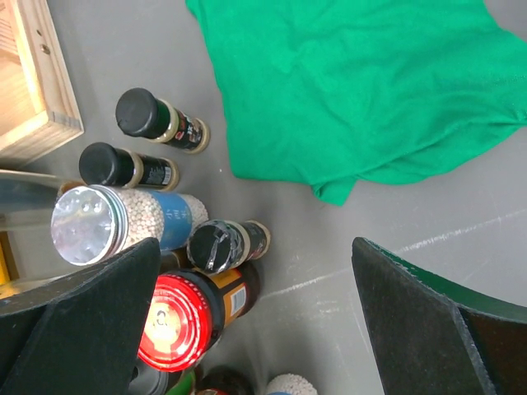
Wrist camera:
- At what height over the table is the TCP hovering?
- Approximately 188 mm
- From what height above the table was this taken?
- Approximately 331 mm
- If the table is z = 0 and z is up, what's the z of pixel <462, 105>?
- Approximately 21 mm
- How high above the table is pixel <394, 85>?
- Approximately 24 mm
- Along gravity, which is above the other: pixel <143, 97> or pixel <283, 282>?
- Pixel <143, 97>
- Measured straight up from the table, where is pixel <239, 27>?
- Approximately 22 mm
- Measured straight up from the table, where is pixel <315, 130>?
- Approximately 22 mm
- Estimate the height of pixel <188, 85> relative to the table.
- Approximately 0 mm
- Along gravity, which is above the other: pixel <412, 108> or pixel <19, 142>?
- Pixel <19, 142>
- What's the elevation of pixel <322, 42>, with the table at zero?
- Approximately 20 mm
